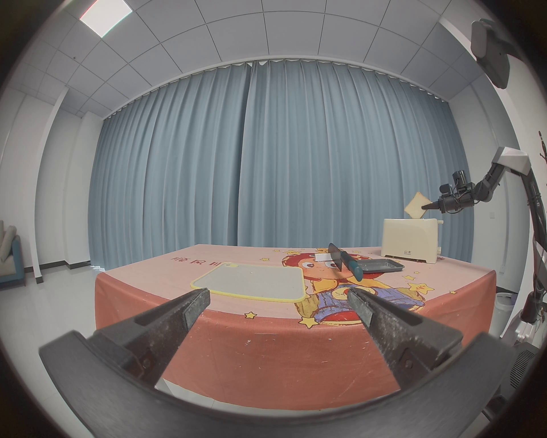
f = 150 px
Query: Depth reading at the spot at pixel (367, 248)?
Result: 0.71 m
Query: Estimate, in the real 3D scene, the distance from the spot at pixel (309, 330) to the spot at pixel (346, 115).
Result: 1.73 m
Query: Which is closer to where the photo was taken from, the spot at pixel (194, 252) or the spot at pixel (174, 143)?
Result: the spot at pixel (194, 252)
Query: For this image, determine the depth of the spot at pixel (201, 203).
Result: 1.31 m
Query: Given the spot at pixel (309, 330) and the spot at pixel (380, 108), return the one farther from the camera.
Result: the spot at pixel (380, 108)
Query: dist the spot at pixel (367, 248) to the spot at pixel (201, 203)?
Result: 1.36 m
